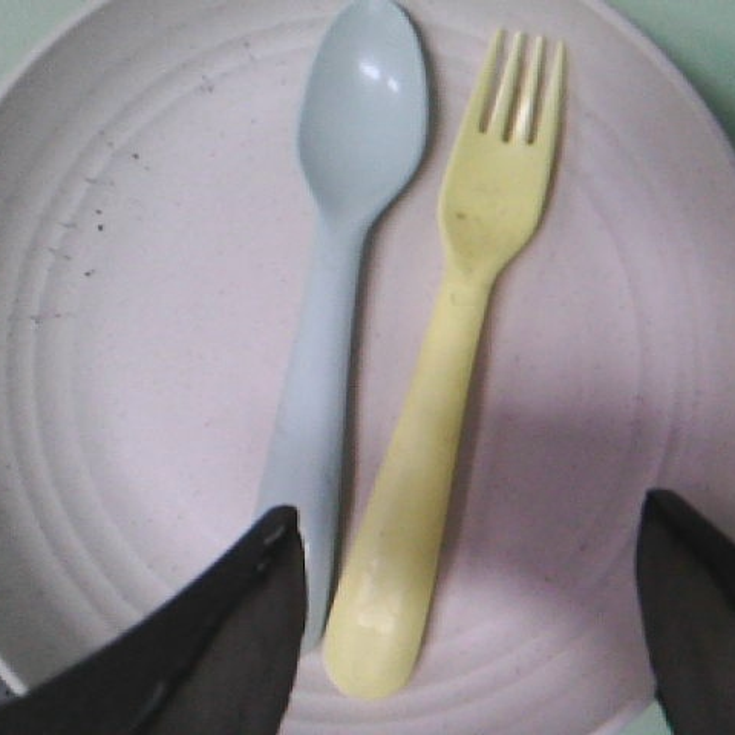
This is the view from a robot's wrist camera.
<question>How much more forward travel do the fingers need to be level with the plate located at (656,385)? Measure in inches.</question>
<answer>3 inches or so.</answer>
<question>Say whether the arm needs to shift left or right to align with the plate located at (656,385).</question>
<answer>My answer: right.</answer>
